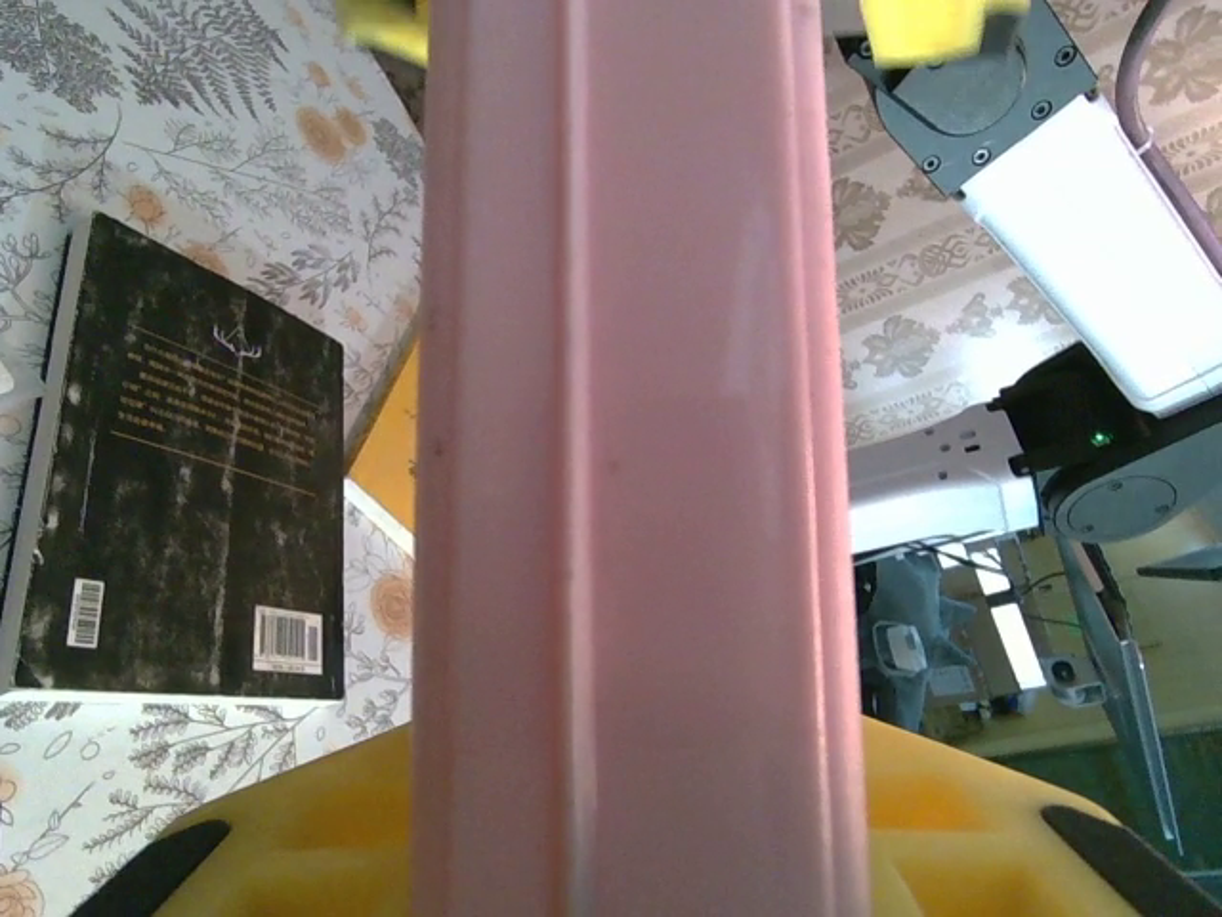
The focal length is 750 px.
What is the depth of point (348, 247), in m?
0.503
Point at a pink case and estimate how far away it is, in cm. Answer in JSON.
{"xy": [638, 740], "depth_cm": 5.0}
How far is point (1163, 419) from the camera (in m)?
0.361
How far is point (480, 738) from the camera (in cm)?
5.1
